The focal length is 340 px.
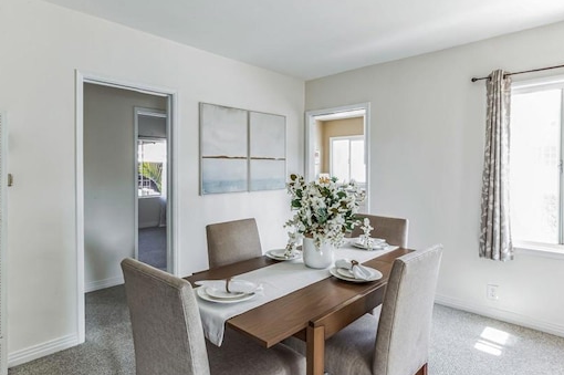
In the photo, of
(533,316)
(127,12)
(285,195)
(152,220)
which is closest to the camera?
(127,12)

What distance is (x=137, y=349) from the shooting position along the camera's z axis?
55.6 inches

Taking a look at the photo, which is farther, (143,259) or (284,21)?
(143,259)

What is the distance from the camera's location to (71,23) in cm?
239

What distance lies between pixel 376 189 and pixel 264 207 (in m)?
1.27

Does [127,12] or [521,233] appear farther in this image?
[521,233]

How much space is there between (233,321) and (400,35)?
9.10 ft

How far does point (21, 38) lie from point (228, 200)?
7.24 feet

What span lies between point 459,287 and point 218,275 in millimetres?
2536

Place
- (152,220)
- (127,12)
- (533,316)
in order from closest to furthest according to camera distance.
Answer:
(127,12), (533,316), (152,220)

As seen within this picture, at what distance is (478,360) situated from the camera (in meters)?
2.50

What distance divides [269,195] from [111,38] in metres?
2.31

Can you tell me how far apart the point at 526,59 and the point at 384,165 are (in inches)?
59.1

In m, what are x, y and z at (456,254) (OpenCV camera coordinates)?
(1.63, 0.63, 3.40)

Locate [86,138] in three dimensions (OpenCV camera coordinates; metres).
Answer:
(-2.09, -0.52, 3.52)

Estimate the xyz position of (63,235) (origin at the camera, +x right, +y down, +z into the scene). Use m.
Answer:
(-1.59, 0.35, 2.40)

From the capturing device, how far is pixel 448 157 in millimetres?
3405

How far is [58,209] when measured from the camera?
7.77ft

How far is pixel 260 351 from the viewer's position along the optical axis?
5.13 ft

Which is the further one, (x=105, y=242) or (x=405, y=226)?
(x=105, y=242)

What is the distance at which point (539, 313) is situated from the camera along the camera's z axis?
9.85 feet

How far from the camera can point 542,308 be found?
9.81ft

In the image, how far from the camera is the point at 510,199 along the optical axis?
10.3 feet
